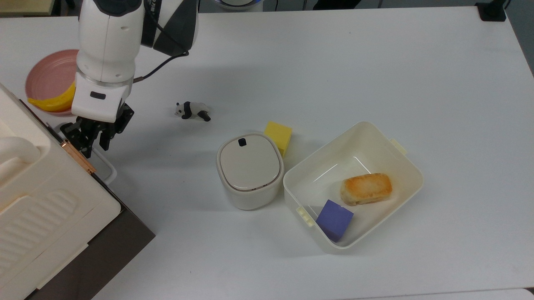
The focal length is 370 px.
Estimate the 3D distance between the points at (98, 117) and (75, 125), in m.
0.12
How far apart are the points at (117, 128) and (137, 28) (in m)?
0.27
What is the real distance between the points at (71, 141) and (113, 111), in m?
0.14
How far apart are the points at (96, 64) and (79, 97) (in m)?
0.06
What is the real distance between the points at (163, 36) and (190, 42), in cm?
4.5
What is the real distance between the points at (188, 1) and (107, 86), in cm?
19.1
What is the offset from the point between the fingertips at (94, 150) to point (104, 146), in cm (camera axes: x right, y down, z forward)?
1.6, -0.7, 0.8
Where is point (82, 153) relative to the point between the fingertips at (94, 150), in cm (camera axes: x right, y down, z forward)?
-1.0, 0.6, -3.1
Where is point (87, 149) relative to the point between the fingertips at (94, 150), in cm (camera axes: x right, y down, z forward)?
0.2, -0.1, -3.5
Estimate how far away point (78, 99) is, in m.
0.56
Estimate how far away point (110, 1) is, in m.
0.49
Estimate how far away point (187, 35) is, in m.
0.62
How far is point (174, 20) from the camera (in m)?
0.60
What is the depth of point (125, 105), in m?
0.73
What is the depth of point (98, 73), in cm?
56.0
